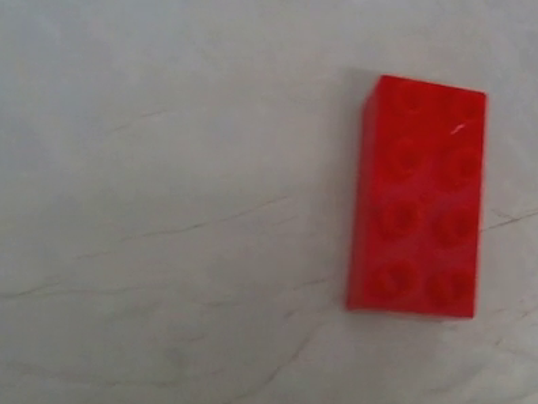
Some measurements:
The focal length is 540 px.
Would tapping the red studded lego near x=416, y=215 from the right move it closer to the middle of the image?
yes
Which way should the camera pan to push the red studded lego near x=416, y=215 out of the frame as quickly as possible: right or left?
left
